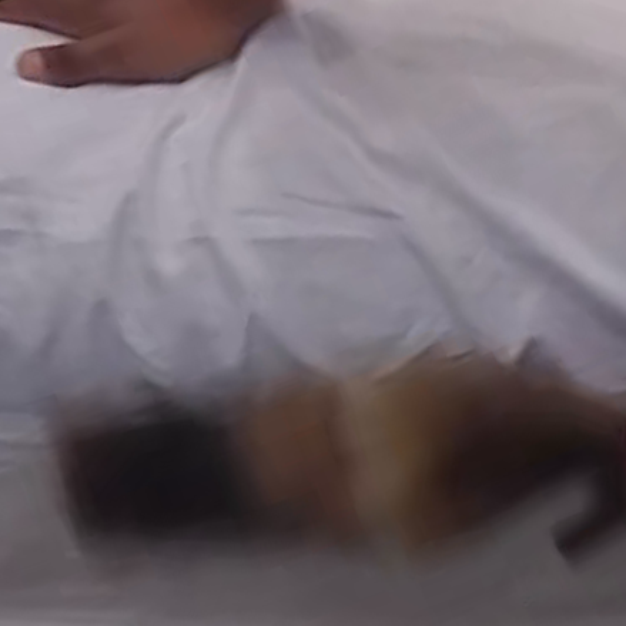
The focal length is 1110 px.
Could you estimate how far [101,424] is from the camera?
512 millimetres

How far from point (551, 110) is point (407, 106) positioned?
0.205 ft

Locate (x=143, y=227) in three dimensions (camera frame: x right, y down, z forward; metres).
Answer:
(-0.071, -0.036, 0.461)

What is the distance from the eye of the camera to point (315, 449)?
0.466m

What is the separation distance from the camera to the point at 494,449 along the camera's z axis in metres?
0.447

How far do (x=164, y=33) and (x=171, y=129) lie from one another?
43mm

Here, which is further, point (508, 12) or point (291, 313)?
point (508, 12)

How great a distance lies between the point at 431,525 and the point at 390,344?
75 mm

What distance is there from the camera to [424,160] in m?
0.467

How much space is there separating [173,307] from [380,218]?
9.5 cm

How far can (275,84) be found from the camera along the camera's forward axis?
1.603 feet

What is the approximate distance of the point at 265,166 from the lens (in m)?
0.468

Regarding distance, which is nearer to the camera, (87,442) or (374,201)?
(374,201)

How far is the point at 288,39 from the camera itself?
508 mm

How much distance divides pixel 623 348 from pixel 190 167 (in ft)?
0.645

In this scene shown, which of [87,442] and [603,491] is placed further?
[87,442]

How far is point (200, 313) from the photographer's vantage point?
1.540 ft

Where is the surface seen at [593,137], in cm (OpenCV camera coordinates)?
(12.0, -7.5, 46.9)

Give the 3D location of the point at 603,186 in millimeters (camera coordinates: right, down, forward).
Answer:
(121, -53, 458)

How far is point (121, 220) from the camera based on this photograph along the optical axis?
46.1 centimetres

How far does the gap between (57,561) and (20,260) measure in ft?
0.696
